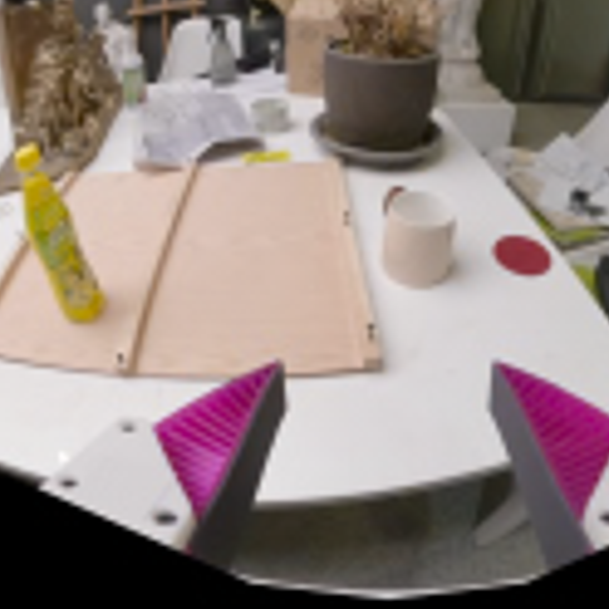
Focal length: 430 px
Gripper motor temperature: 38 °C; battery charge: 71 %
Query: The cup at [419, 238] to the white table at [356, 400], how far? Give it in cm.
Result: Around 20.5 centimeters, point to point.
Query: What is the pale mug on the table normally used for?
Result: It is normally used for drinking hot drinks such as coffee or tea.
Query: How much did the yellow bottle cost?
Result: I can't tell the bottle's price from the photo.
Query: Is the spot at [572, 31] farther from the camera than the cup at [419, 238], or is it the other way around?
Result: The more distant is the spot at [572, 31].
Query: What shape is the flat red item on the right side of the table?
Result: The flat red item is round.
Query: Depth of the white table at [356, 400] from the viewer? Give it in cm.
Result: It's roughly 43.5 centimeters from the lens.
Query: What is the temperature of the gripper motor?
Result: The gripper motor is at 38 °C.
